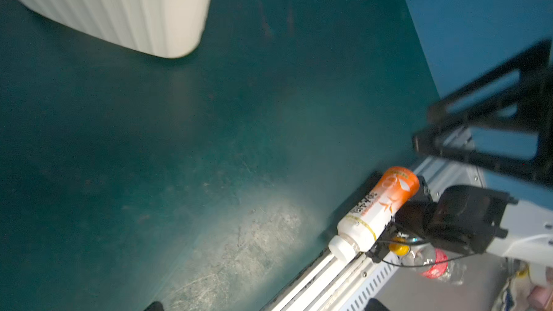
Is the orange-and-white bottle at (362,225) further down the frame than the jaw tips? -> no
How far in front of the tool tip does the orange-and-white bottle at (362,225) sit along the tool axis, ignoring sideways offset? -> 0.203 metres
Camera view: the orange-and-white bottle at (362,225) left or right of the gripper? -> right
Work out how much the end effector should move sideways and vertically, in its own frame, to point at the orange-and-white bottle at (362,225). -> 0.158 metres to the right, then 0.120 metres down
